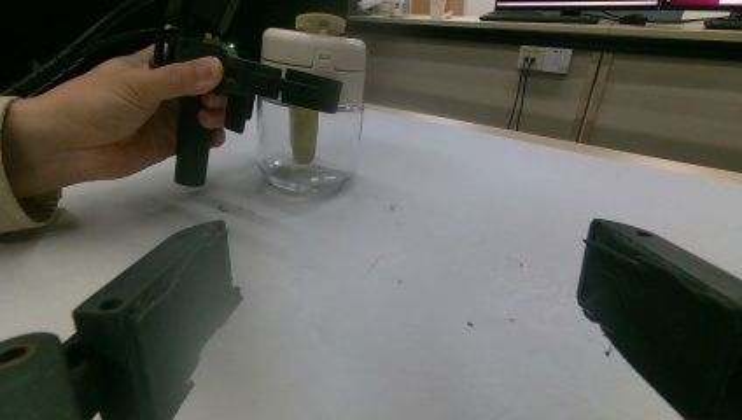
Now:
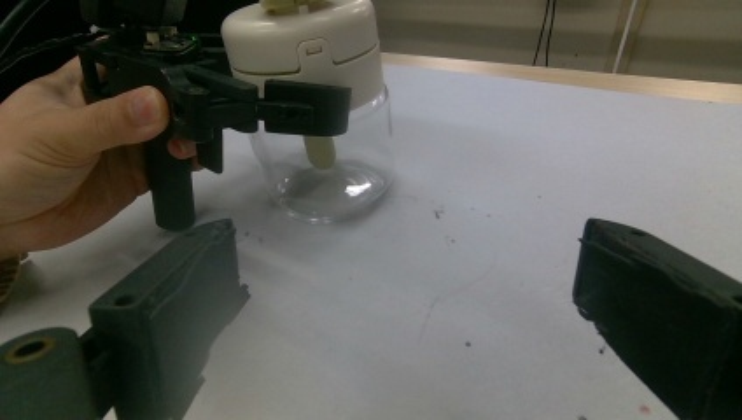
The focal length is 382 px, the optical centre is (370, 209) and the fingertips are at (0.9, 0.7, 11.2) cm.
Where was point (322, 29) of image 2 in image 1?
[332, 46]
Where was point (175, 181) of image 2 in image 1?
[198, 148]
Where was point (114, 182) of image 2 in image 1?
[157, 138]
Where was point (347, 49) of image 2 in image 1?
[345, 64]
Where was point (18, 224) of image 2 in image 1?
[89, 149]
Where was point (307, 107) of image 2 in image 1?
[313, 87]
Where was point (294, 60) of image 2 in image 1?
[310, 59]
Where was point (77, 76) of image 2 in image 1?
[147, 59]
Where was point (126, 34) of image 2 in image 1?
[191, 31]
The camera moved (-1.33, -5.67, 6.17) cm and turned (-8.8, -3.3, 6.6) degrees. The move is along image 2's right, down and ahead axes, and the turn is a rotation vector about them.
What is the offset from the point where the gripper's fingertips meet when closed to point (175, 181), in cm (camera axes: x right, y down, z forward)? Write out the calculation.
Same point in image 1: (198, 148)
Lens distortion: small
With the camera's turn undone = (198, 148) rotated by (8.8, 3.3, -6.6) degrees = (209, 108)
Parallax in y = 108 - 181 = -73 px
Pixels from centre = 108 - 209 = -101 px
Depth = (focal length * move down - pixels from centre * move ahead) / parallax = (382 * (-5.67) - (-101) * 6.17) / (-73) = (-2165.94 - (-623.17)) / (-73) = -1542.77 / (-73) = 21.1 cm
Right of the camera = (x - centre x) * depth / focal length = (175 - 370) * 21.1 / 382 = -10.8 cm
Down from the camera = (y - centre y) * depth / focal length = (181 - 209) * 21.1 / 382 = -1.5 cm
Offset = (right, down, depth) - fingertips = (-10.8, -1.5, 21.1) - (0.9, 0.7, 11.2) = (-11.7, -2.2, 9.9) cm
Would closing now pinch that exact spot? no
